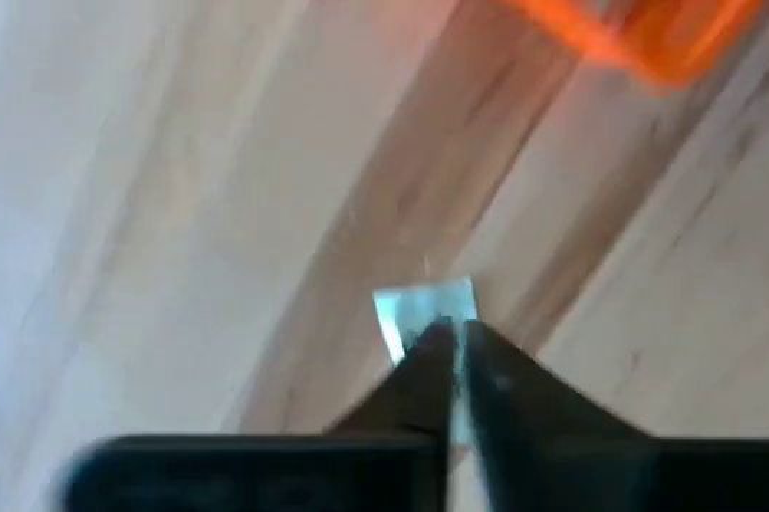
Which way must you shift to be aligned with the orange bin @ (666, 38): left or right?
Right.

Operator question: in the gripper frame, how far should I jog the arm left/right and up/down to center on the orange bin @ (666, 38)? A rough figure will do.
Right: 7 centimetres, up: 7 centimetres.

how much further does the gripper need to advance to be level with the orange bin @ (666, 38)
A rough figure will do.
6 centimetres.

